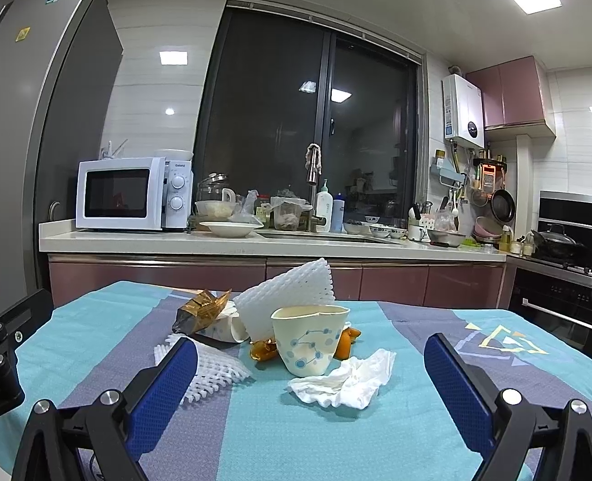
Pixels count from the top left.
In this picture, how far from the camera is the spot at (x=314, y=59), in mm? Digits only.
1528
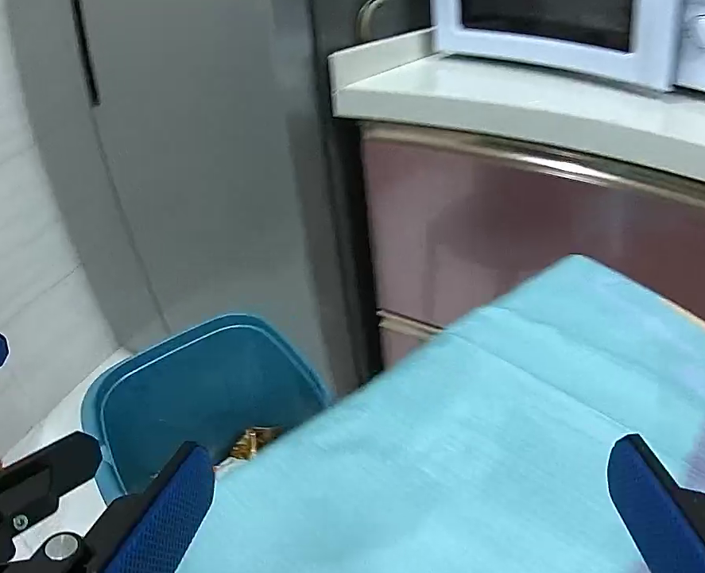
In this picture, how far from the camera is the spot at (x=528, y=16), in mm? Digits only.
612
